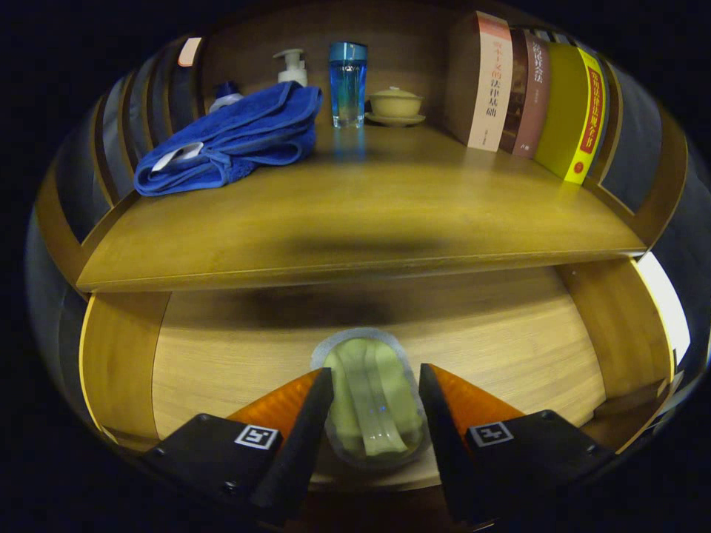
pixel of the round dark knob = Not in the image.
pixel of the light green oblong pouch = (374, 400)
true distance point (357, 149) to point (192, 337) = 27.4 cm.
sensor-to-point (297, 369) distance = 18.4 cm.
